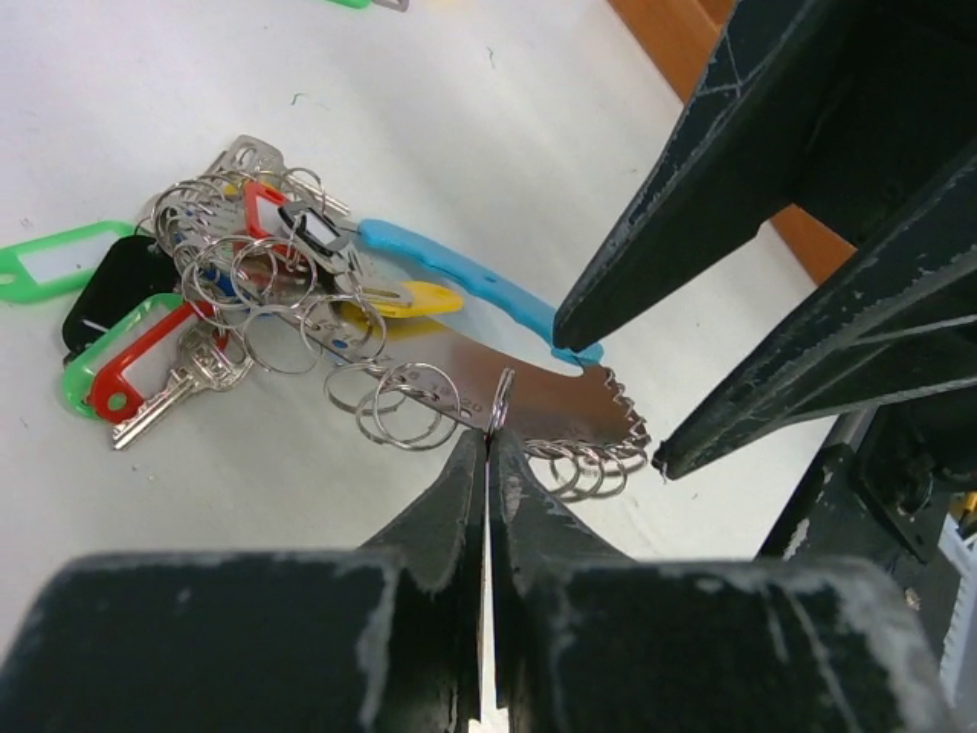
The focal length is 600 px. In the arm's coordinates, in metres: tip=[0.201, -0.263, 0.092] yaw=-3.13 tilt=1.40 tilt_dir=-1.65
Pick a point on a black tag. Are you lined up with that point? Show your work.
Black tag: pixel (133, 271)
Spot straight below the gripper: (384, 516)
Gap right in the image ≈ -0.096 m
Gap up in the image ≈ 0.066 m
Image right, in the arm's axes = (cos(yaw), sin(yaw)) = (cos(-3.13), sin(-3.13)) = (-1.000, -0.012)
Image up, in the arm's axes = (-sin(yaw), cos(yaw)) = (0.012, -1.000)
Move = gap right * image right + gap up * image up = -0.096 * (-1.000, -0.012) + 0.066 * (0.012, -1.000) = (0.097, -0.065) m
Goal = tip + move = (0.201, -0.263) + (0.097, -0.065) = (0.298, -0.328) m
Distance to move = sqrt(0.097^2 + (-0.065)^2) = 0.117 m
Lined up (within 0.02 m)? 0.117 >= 0.02, so no
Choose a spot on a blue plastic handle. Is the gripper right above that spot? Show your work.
Blue plastic handle: pixel (385, 237)
Spot straight below the gripper: (384, 516)
Gap right in the image ≈ -0.015 m
Gap up in the image ≈ 0.109 m
Image right, in the arm's axes = (cos(yaw), sin(yaw)) = (cos(-3.13), sin(-3.13)) = (-1.000, -0.012)
Image up, in the arm's axes = (-sin(yaw), cos(yaw)) = (0.012, -1.000)
Move = gap right * image right + gap up * image up = -0.015 * (-1.000, -0.012) + 0.109 * (0.012, -1.000) = (0.016, -0.109) m
Goal = tip + move = (0.201, -0.263) + (0.016, -0.109) = (0.217, -0.372) m
Distance to move = sqrt(0.016^2 + (-0.109)^2) = 0.110 m
Lined up (within 0.02 m)? 0.110 >= 0.02, so no
